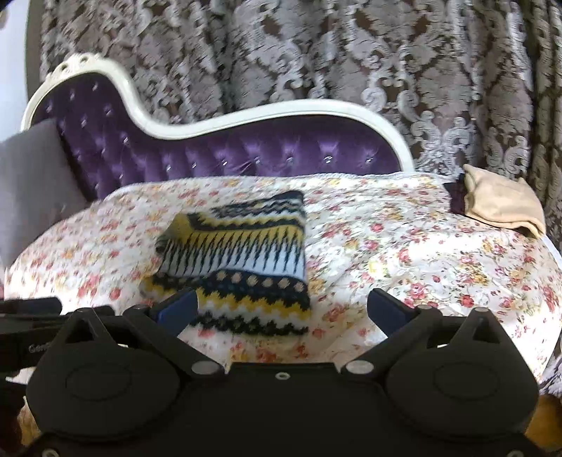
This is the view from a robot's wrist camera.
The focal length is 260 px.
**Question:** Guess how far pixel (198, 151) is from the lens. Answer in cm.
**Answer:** About 67.6 centimetres

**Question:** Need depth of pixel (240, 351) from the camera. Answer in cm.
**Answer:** About 25.7 centimetres

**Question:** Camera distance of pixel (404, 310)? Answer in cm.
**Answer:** About 9.1 centimetres

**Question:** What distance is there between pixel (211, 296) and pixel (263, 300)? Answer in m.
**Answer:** About 0.054 metres

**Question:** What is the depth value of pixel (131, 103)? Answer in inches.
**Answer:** About 26.2 inches

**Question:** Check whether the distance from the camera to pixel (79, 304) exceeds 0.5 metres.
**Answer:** No

